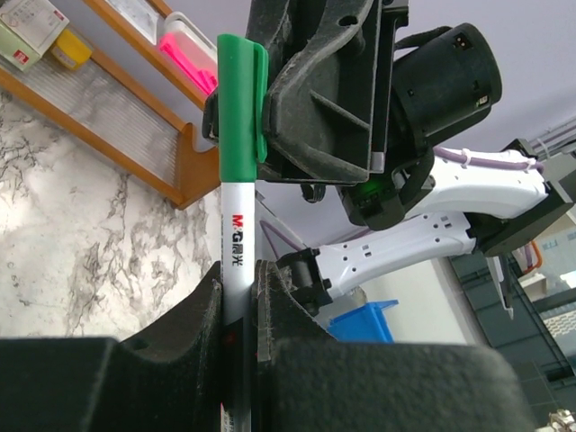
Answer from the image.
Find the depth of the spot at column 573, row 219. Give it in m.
Somewhere near 2.616m.

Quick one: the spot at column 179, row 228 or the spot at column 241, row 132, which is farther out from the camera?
My answer is the spot at column 179, row 228.

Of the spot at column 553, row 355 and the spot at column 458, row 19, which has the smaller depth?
The spot at column 458, row 19 sits closer.

